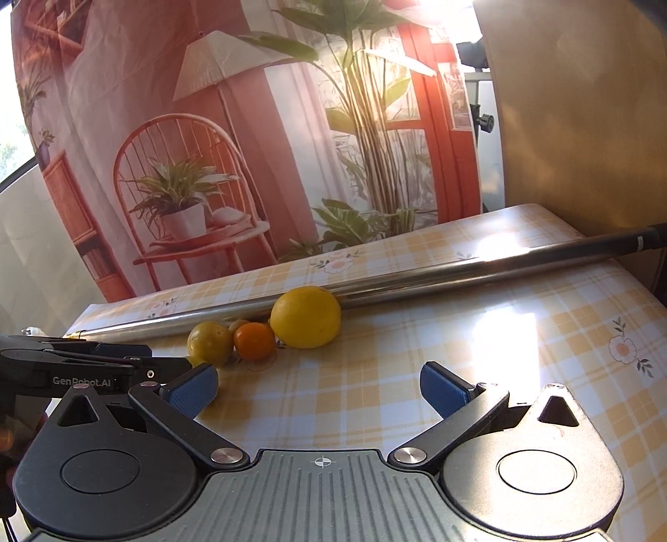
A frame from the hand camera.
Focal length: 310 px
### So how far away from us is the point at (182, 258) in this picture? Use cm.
81.5 cm.

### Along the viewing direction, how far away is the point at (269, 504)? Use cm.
Approximately 4.2 cm.

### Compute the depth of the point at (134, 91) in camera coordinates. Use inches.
It's about 21.1 in away.

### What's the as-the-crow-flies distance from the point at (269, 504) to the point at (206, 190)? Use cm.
75.4 cm or so.

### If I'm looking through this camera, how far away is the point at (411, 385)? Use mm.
Somewhere near 217 mm.

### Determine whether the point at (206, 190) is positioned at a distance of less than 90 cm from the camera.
Yes

